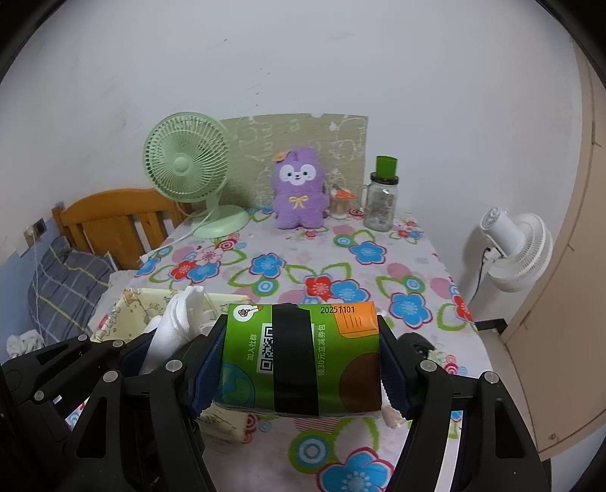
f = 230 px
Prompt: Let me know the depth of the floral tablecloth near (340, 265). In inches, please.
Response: 18.4 inches.

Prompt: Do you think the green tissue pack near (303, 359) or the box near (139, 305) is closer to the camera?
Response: The green tissue pack.

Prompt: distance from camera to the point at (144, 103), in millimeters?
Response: 503 millimeters.

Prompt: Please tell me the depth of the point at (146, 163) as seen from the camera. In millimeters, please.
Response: 415 millimeters.

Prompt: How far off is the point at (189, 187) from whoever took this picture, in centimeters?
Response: 45.7 centimeters.

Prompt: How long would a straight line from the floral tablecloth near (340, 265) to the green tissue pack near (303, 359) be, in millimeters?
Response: 386 millimeters.

